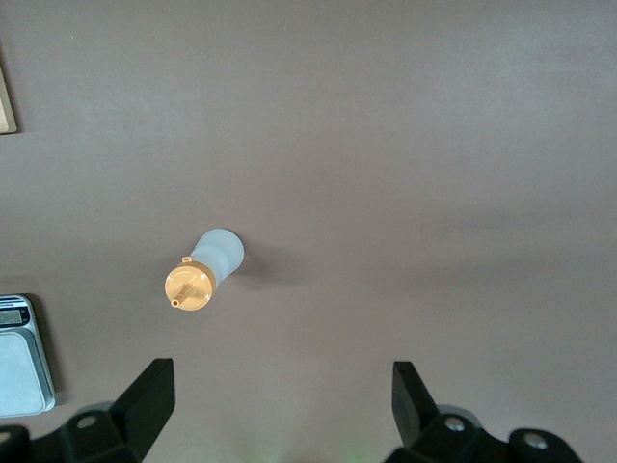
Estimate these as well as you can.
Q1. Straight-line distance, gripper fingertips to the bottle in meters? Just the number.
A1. 0.273

